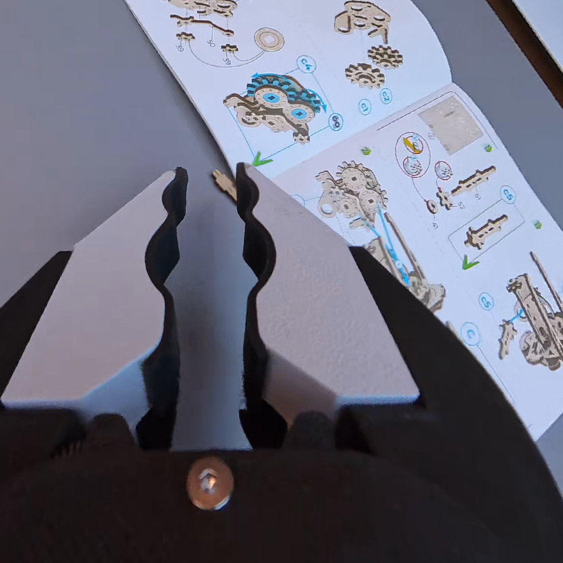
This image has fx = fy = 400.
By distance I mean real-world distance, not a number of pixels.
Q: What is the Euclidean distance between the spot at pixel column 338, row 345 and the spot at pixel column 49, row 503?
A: 2 in.
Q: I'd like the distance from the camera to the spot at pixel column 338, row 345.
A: 3 in.
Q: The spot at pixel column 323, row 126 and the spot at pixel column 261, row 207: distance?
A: 4 in.
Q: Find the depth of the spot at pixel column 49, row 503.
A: 2 in.
